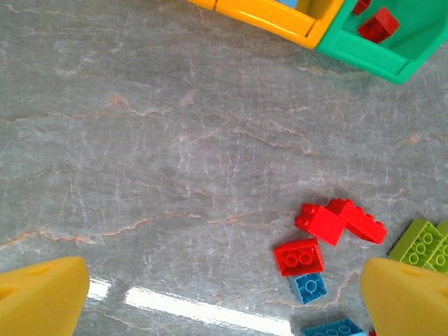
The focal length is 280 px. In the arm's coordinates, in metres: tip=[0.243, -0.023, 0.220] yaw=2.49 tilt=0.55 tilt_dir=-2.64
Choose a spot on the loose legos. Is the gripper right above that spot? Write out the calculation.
Loose legos: at (329, 224)
Spot straight below the gripper: (179, 210)
Gap right in the picture ≈ 0.161 m
Gap up in the picture ≈ -0.017 m
Picture right, in the arm's axes = (cos(yaw), sin(yaw)) = (cos(2.49), sin(2.49)) = (-0.795, 0.606)
Picture up, in the arm's axes = (-sin(yaw), cos(yaw)) = (-0.606, -0.795)
Move = gap right × picture right + gap up × picture up = 0.161 × (-0.795, 0.606) + (-0.017) × (-0.606, -0.795) = (-0.118, 0.111) m
Target = tip + move = (0.243, -0.023) + (-0.118, 0.111) = (0.125, 0.088) m
Length of the move = √((-0.118)² + 0.111²) = 0.162 m
Lined up (within 0.02 m)? 0.162 ≥ 0.02, so no
